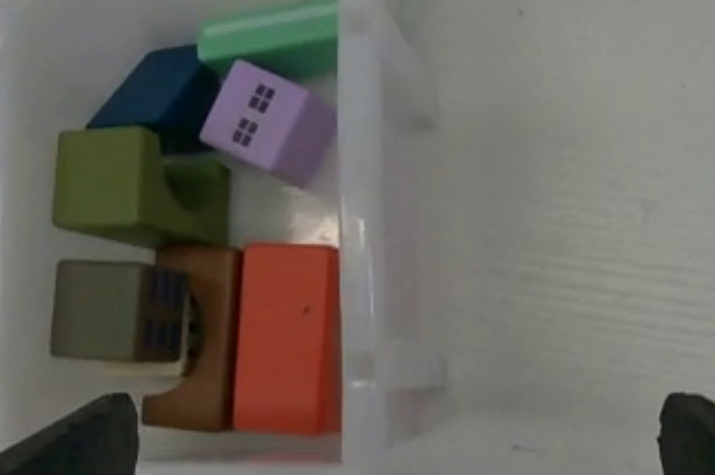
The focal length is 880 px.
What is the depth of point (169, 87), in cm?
29.3
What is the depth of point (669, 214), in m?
0.28
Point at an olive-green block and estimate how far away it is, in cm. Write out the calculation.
Position in the image: (118, 191)
Endpoints: (138, 244), (147, 131)
Size in pixels = √((147 − 138)² + (244 − 131)²) = 113 px
Physical size ≈ 3.6 cm
Distance = focal length × physical size ÷ size in pixels = 880 × 3.6 ÷ 113 = 28.0 cm
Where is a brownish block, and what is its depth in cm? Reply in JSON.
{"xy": [198, 407], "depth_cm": 27.6}
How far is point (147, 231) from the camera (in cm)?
27.1
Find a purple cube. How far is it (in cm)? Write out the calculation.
Position in the image: (267, 120)
Endpoints: (253, 163), (291, 82)
Size in pixels = √((291 − 253)² + (163 − 82)²) = 89 px
Physical size ≈ 2.9 cm
Distance = focal length × physical size ÷ size in pixels = 880 × 2.9 ÷ 89 = 28.7 cm
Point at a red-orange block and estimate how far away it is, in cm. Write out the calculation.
Position in the image: (287, 347)
Endpoints: (287, 245), (287, 433)
Size in pixels = 433 − 245 = 188 px
Physical size ≈ 5.8 cm
Distance = focal length × physical size ÷ size in pixels = 880 × 5.8 ÷ 188 = 27.1 cm
